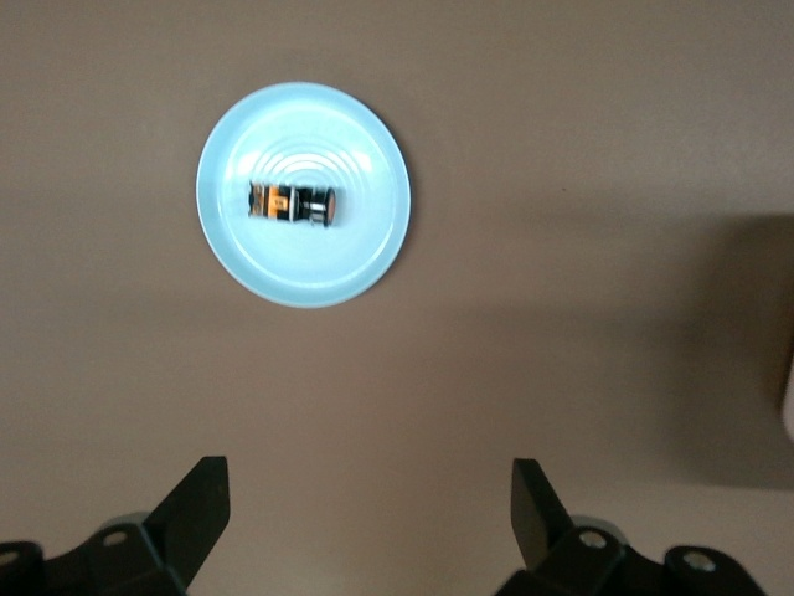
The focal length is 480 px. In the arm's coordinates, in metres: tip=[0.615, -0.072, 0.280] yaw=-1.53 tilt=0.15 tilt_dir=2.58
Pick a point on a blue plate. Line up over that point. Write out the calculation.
Blue plate: at (293, 133)
Where the gripper would land: (415, 307)
Gap right in the picture ≈ -0.100 m
Gap up in the picture ≈ 0.152 m
Picture right, in the arm's axes = (cos(yaw), sin(yaw)) = (cos(-1.53), sin(-1.53)) = (0.041, -0.999)
Picture up, in the arm's axes = (-sin(yaw), cos(yaw)) = (0.999, 0.041)
Move = gap right * picture right + gap up * picture up = -0.100 * (0.041, -0.999) + 0.152 * (0.999, 0.041) = (0.148, 0.106) m
New position = tip + move = (0.615, -0.072) + (0.148, 0.106) = (0.763, 0.034) m
Distance to move = sqrt(0.148^2 + 0.106^2) = 0.182 m
Lined up to begin with (within 0.02 m)? 0.182 >= 0.02, so no
